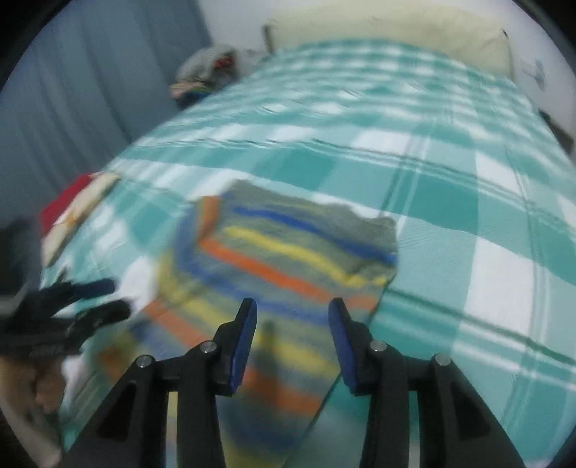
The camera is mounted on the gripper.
Given the spot at <179, 203> and the spot at <240, 421>, the farther one from the lens is the spot at <179, 203>.
Between the spot at <240, 421> and the spot at <179, 203>, the distance is 11.4 inches.
In the depth comparison of the spot at <343, 95> and the spot at <285, 138>, the closer one is the spot at <285, 138>.
